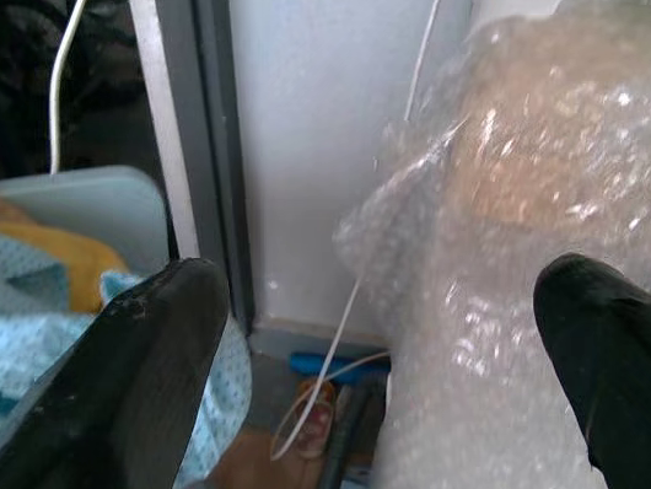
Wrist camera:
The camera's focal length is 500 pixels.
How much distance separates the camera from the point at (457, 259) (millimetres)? 194 mm
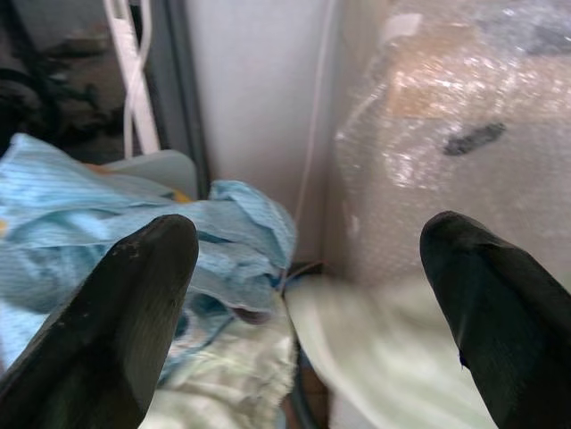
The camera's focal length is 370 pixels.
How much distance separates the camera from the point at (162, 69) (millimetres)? 811 mm
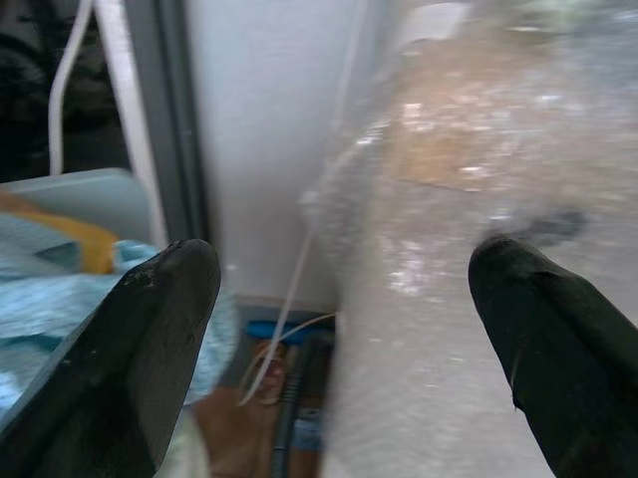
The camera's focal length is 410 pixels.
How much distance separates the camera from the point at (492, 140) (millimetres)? 193 mm
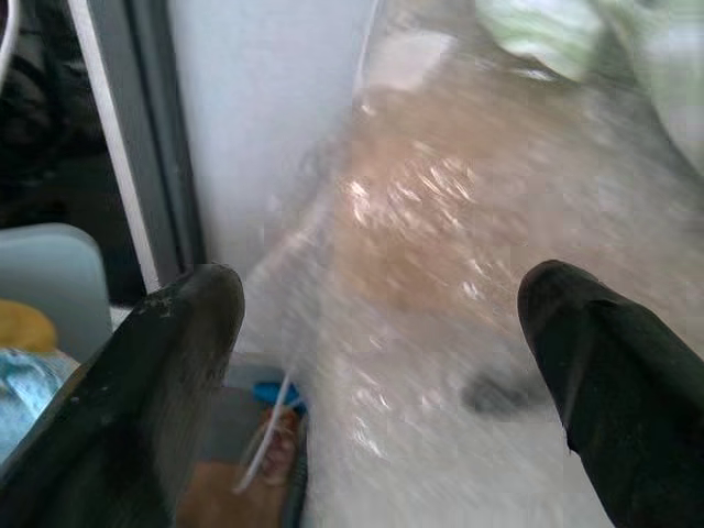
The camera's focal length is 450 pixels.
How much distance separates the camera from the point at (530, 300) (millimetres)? 100 mm
